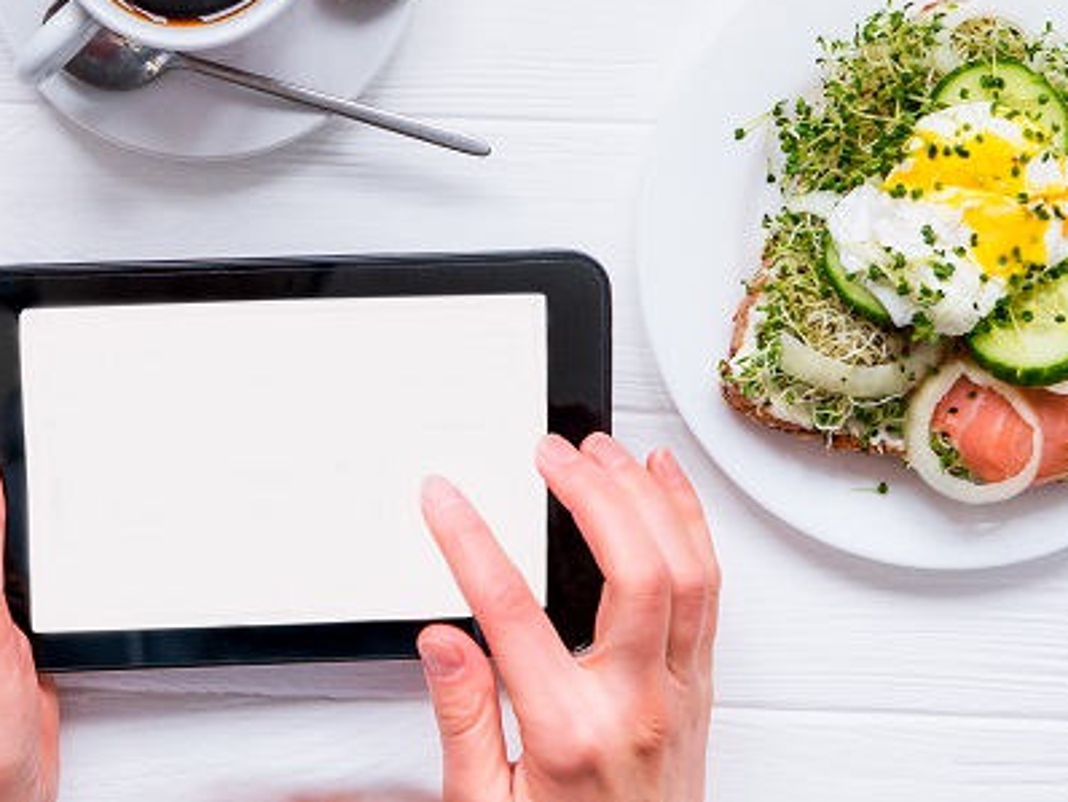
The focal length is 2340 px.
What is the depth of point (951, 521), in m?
0.77
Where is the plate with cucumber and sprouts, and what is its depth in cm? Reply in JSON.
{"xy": [940, 242], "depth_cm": 72.7}
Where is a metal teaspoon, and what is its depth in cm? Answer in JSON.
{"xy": [151, 65], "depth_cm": 75.3}
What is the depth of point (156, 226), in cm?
78.9
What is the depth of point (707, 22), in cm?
79.1
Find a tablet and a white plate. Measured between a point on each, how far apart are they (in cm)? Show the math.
Tablet: at (277, 446), depth ~ 73.0 cm
White plate: at (736, 194), depth ~ 77.3 cm
Difference across the image ~ 17.0 cm
Depth difference = 77.3 - 73.0 = 4.3 cm
Straight-line distance = sqrt(difference across the image**2 + depth difference**2) = sqrt(17.0**2 + 4.3**2) = 17.5 cm
